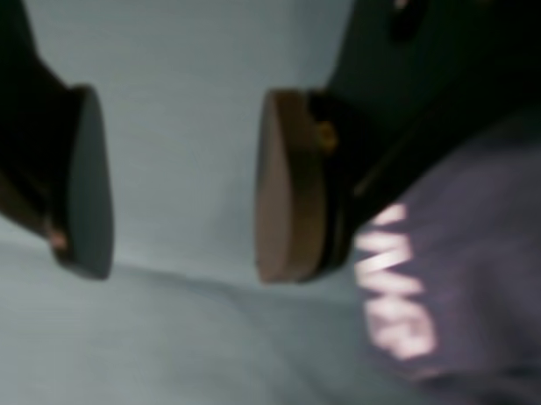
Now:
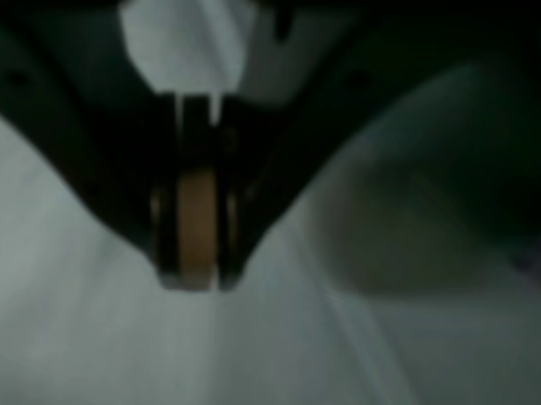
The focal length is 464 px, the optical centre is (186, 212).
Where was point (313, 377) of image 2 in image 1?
out of view
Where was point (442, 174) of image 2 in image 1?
out of view
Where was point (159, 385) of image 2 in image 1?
out of view
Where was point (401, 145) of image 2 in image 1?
out of view
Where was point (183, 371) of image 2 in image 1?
out of view
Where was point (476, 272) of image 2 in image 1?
out of view
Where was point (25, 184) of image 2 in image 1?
out of view
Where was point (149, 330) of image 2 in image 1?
out of view
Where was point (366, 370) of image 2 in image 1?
out of view
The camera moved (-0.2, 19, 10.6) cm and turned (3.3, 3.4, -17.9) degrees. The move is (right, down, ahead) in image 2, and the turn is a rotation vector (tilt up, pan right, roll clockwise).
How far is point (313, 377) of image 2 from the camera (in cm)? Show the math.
Match in image 1: out of view, so can't triangulate
Depth ≈ 15.8 cm
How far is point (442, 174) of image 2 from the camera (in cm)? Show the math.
Match in image 1: out of view, so can't triangulate
Depth ≈ 14.8 cm
